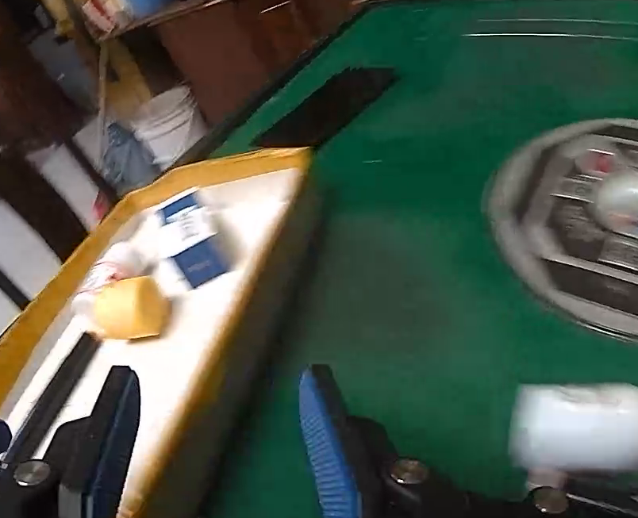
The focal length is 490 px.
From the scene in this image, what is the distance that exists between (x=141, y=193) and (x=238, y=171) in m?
0.104

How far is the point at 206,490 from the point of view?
8.24 inches

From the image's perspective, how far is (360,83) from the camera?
1.496 feet

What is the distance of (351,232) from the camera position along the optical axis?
0.317 meters

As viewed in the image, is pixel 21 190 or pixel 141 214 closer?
pixel 141 214

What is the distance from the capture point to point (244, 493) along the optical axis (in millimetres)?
205

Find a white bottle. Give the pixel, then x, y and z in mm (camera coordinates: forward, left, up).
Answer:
(613, 427), at (146, -109, -59)

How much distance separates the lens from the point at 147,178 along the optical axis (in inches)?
82.44

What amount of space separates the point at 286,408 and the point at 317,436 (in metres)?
0.142

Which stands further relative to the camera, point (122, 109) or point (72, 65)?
point (72, 65)

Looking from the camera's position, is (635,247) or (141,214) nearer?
(635,247)

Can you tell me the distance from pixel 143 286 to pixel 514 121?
0.295 meters

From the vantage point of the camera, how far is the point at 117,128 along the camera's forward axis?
207.9 cm

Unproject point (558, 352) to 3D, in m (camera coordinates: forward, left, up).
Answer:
(0.207, -0.114, -0.043)

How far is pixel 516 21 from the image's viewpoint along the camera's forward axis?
0.477 meters

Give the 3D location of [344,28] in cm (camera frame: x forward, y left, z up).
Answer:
(62.2, -4.6, 31.6)

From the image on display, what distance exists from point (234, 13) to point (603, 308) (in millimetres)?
1475

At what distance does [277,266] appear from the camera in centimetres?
27.4
